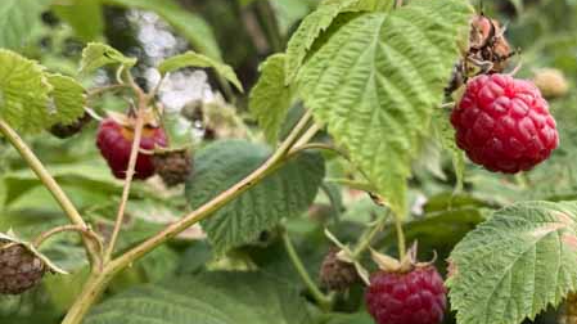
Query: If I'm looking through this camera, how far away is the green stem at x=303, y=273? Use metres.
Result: It's 0.319 meters away.
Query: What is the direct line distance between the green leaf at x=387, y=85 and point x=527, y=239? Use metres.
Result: Around 0.046 meters, point to point.
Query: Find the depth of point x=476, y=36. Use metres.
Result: About 0.244 meters.
